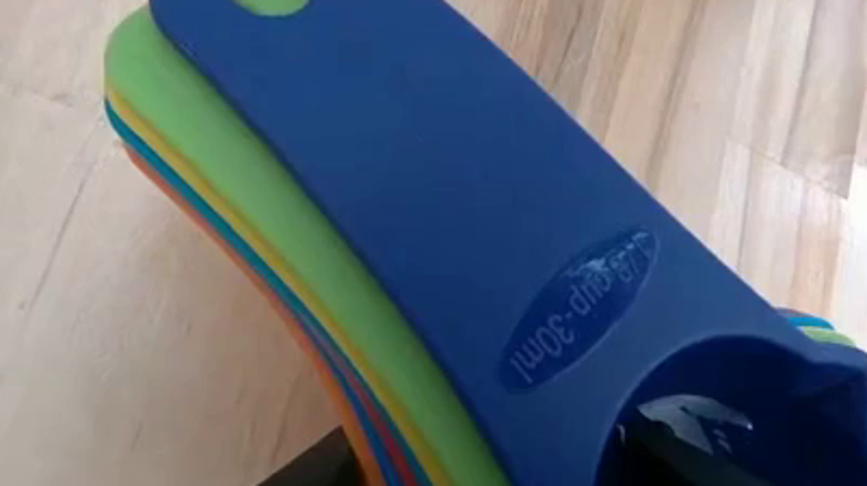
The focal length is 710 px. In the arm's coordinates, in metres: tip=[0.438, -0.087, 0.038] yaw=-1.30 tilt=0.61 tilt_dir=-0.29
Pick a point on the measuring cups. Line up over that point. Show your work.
Measuring cups: pixel (485, 348)
Where the gripper would land: (499, 447)
Gap right in the image ≈ -0.015 m
Gap up in the image ≈ 0.012 m
Image right, in the arm's axes = (cos(yaw), sin(yaw)) = (cos(-1.30), sin(-1.30)) = (0.267, -0.964)
Image up, in the arm's axes = (-sin(yaw), cos(yaw)) = (0.964, 0.267)
Move = gap right · image right + gap up · image up = -0.015 · (0.267, -0.964) + 0.012 · (0.964, 0.267) = (0.008, 0.018) m
Target = tip + move = (0.438, -0.087) + (0.008, 0.018) = (0.446, -0.069) m
Length of the move = √(0.008² + 0.018²) = 0.01970 m
Lined up before the move (within 0.02 m)? 0.01970 < 0.02, so yes
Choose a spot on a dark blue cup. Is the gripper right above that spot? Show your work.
Dark blue cup: pixel (550, 305)
Where the gripper would land: (499, 447)
Gap right in the image ≈ -0.008 m (as if seen from straight overhead; perspective puts the point's pixel right of the landing spot)
Gap up in the image ≈ 0.017 m
Image right, in the arm's axes = (cos(yaw), sin(yaw)) = (cos(-1.30), sin(-1.30)) = (0.267, -0.964)
Image up, in the arm's axes = (-sin(yaw), cos(yaw)) = (0.964, 0.267)
Move = gap right · image right + gap up · image up = -0.008 · (0.267, -0.964) + 0.017 · (0.964, 0.267) = (0.014, 0.012) m
Target = tip + move = (0.438, -0.087) + (0.014, 0.012) = (0.452, -0.075) m
Length of the move = √(0.014² + 0.012²) = 0.018 m
Lined up (within 0.02 m)? 0.018 < 0.02, so yes
